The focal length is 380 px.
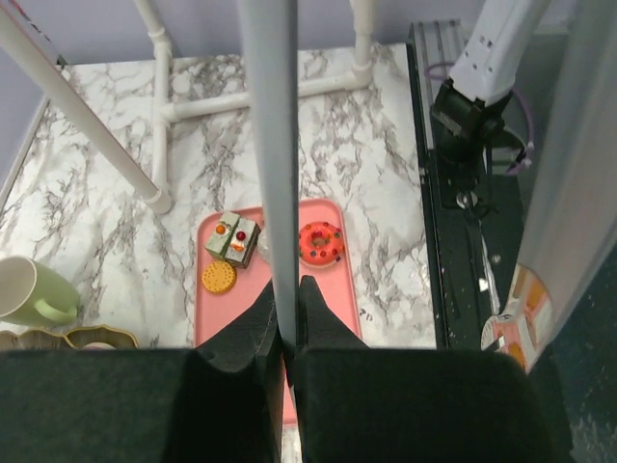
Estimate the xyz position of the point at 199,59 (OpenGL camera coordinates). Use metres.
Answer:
(-0.227, 0.357, -0.757)

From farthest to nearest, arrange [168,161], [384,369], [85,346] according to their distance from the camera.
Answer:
[168,161], [85,346], [384,369]

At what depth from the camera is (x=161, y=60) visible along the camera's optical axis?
2.390 ft

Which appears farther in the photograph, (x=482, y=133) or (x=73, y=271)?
(x=73, y=271)

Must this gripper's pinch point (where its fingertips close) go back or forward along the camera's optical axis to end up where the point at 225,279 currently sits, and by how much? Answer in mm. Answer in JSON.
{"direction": "forward", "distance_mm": 386}

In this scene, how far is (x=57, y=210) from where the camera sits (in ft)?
2.072

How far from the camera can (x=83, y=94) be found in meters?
0.747

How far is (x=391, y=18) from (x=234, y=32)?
0.309m

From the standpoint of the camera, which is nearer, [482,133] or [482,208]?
[482,133]

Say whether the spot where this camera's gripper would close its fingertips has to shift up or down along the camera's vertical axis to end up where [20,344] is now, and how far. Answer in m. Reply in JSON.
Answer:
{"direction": "down", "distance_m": 0.095}

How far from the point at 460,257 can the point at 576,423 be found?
0.759 feet

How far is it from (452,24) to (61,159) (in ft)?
2.535

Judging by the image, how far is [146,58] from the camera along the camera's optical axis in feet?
2.640

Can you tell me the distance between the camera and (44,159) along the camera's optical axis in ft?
2.242

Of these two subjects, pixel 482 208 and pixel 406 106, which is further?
pixel 406 106

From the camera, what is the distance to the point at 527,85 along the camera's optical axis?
0.643m

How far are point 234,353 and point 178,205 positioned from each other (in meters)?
0.576

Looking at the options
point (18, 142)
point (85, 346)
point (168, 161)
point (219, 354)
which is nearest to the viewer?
point (219, 354)

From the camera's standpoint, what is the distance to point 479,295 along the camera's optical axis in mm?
503

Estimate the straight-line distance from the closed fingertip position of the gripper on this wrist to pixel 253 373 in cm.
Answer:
9.0

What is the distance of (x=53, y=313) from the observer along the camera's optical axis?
0.463 metres

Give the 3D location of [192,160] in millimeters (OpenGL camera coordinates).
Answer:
(-205, 130, -649)

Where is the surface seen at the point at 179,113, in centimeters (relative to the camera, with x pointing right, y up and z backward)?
(-23.3, 21.7, -66.5)

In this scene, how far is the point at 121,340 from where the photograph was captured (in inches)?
19.37

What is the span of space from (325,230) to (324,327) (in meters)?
0.442

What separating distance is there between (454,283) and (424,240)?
0.073 m

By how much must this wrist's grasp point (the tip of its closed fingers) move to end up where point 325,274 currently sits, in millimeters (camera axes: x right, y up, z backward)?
(26, -35, -385)
